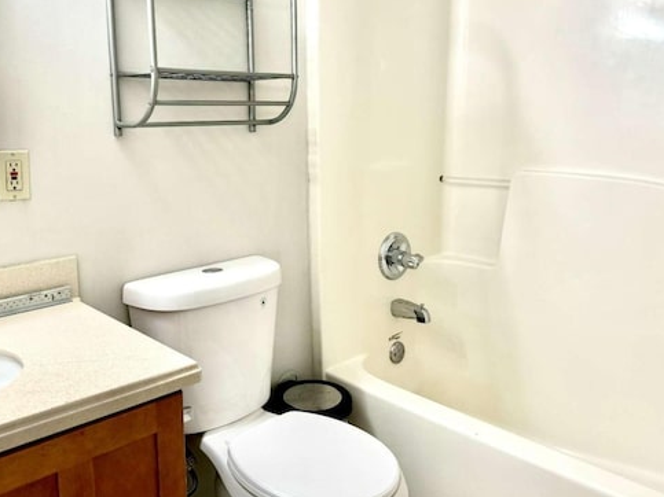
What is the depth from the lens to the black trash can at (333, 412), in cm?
185.1
